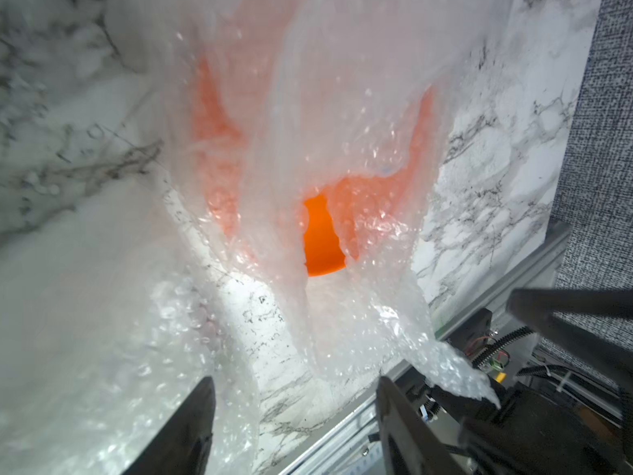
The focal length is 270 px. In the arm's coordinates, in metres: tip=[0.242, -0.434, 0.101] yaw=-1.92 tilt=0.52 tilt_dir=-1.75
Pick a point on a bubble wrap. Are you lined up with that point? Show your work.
Bubble wrap: pixel (50, 364)
Going straight down, the gripper lands at: (220, 277)
Error right in the picture ≈ -0.087 m
Error up in the picture ≈ -0.023 m
Picture right, in the arm's axes = (cos(yaw), sin(yaw)) = (cos(-1.92), sin(-1.92)) = (-0.342, -0.940)
Picture up, in the arm's axes = (-sin(yaw), cos(yaw)) = (0.940, -0.342)
Move = error right × picture right + error up × picture up = -0.087 × (-0.342, -0.940) + (-0.023) × (0.940, -0.342) = (0.008, 0.090) m
Target = tip + move = (0.242, -0.434) + (0.008, 0.090) = (0.250, -0.344) m
Length of the move = √(0.008² + 0.090²) = 0.090 m
Lined up (within 0.02 m)? 0.090 ≥ 0.02, so no
